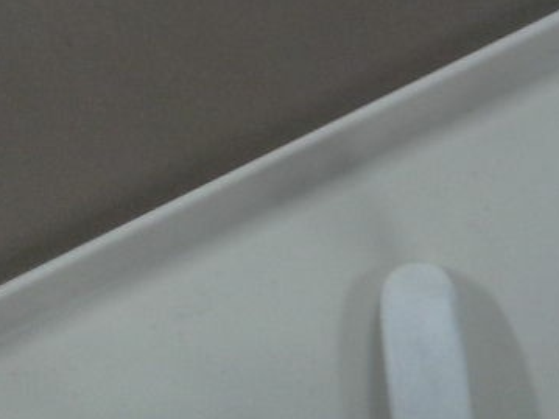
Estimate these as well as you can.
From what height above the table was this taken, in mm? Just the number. 172
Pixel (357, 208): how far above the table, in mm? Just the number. 0
